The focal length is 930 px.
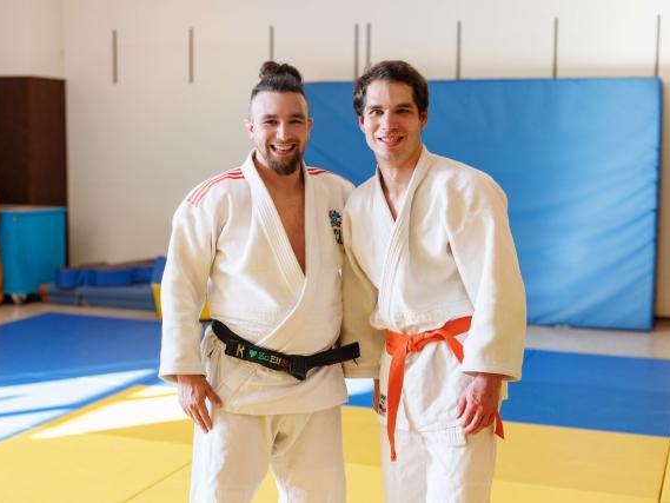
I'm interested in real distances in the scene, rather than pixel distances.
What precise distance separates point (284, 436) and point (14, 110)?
7400 mm

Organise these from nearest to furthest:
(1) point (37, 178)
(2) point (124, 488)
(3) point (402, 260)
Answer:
(3) point (402, 260)
(2) point (124, 488)
(1) point (37, 178)

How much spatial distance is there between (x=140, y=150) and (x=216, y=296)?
6.92m

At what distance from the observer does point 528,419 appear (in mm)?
4744

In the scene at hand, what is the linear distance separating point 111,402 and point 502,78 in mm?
4448

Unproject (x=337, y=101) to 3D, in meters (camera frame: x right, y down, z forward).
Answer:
(0.02, -1.27, 7.89)

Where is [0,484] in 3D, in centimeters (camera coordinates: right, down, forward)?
(-134, 94, 372)

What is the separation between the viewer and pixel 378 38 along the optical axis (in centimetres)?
825

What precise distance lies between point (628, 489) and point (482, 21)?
5130 mm

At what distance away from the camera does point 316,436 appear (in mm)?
2592

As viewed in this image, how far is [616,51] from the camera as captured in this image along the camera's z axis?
758 centimetres

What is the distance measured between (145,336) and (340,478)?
184 inches

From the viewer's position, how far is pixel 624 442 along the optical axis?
4.37 meters

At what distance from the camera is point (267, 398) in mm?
2531

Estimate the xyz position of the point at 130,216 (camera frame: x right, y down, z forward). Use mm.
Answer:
(-2077, -358, 9394)

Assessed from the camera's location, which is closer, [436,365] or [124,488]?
[436,365]

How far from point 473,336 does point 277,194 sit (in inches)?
28.0

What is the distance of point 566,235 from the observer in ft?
24.5

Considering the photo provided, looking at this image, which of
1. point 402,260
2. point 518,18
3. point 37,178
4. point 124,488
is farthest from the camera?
point 37,178

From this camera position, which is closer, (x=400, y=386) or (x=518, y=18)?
(x=400, y=386)

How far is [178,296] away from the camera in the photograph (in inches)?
99.7

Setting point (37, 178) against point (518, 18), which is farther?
point (37, 178)

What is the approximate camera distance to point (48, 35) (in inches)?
368
